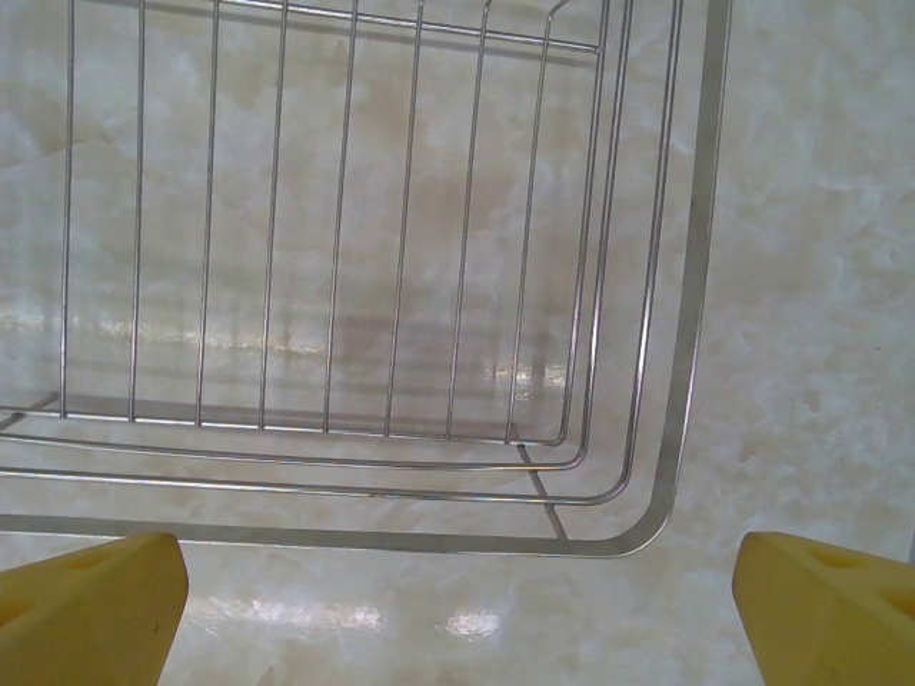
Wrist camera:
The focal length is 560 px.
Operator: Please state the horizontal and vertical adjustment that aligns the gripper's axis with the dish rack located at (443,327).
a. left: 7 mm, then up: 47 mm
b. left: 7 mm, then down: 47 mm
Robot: b.
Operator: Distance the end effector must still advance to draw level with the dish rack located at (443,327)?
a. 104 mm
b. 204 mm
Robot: b.
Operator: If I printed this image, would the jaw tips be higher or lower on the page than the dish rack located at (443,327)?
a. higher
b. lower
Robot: b.
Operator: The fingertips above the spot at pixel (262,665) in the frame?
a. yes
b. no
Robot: a.
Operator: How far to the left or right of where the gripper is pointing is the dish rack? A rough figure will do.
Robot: left: 7 mm
